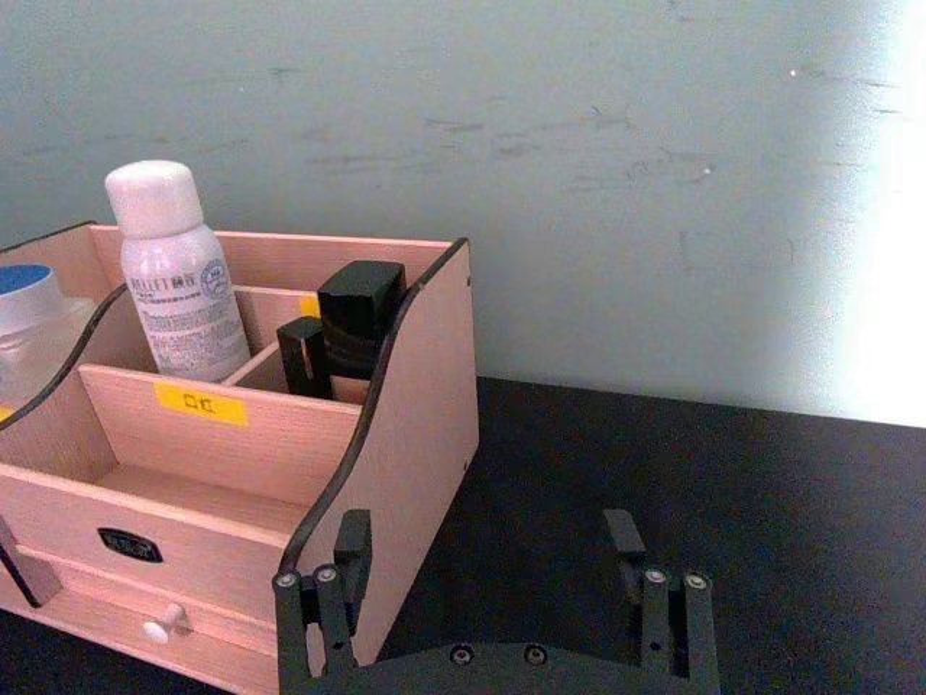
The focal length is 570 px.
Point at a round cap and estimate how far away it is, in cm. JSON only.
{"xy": [155, 200], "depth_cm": 24.0}
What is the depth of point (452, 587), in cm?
27.3
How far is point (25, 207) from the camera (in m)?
0.526
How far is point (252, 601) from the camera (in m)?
0.210
